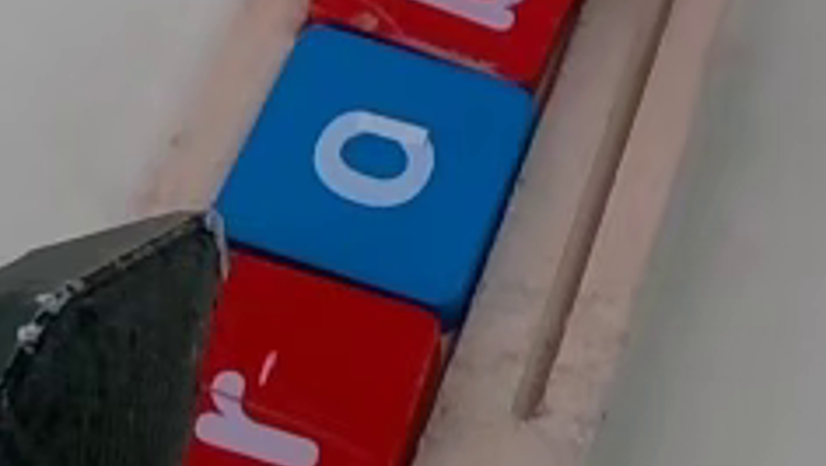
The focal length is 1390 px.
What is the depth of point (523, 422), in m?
0.16
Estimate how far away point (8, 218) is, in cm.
17.3
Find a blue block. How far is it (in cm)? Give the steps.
Pixel: (383, 155)
Edge pixels: (255, 120), (501, 210)
Span in pixels = √((501 − 255)² + (210 − 120)²) = 262 px
Real span ≈ 3.2 cm
Distance from the camera = focal length × real span ÷ span in pixels = 1390 × 3.2 ÷ 262 = 17.0 cm
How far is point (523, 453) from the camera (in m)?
0.16
